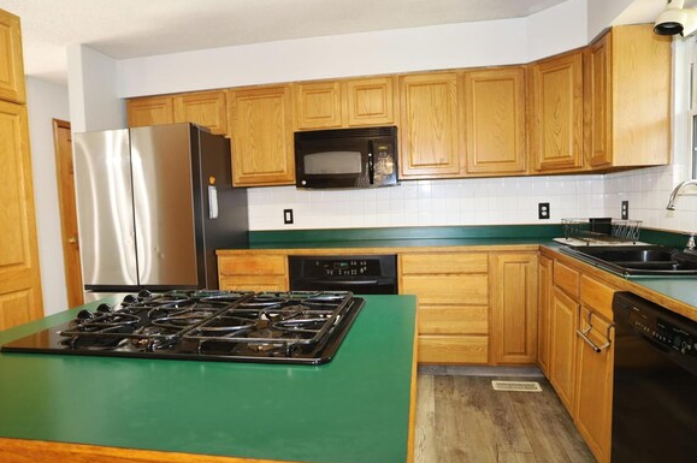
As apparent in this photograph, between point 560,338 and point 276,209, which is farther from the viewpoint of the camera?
point 276,209

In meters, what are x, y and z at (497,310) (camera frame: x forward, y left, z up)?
(2.75, -0.97, -0.51)

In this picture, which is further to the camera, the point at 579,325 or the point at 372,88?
the point at 372,88

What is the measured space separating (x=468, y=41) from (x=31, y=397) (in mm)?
3072

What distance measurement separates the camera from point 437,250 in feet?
9.07

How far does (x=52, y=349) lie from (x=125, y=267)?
221cm

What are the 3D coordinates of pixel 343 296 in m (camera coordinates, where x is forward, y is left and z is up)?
(1.30, 0.01, -0.20)

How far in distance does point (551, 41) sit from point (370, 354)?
108 inches

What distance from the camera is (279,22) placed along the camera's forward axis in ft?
9.39

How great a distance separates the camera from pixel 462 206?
3.28 m

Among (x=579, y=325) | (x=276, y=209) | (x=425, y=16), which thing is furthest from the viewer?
(x=276, y=209)

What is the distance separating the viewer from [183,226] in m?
2.81

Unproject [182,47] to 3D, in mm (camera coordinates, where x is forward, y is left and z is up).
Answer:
(3226, 1252, 1388)

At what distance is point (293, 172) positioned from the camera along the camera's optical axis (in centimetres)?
321

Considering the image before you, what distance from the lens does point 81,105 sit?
10.1 feet

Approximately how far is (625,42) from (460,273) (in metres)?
1.57

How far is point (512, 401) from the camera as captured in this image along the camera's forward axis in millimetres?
2460

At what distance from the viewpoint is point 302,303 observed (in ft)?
4.03

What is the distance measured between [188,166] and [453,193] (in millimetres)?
1921

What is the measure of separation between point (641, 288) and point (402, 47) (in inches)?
90.3

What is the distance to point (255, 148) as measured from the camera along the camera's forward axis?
127 inches

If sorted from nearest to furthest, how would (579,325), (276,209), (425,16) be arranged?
(579,325) → (425,16) → (276,209)
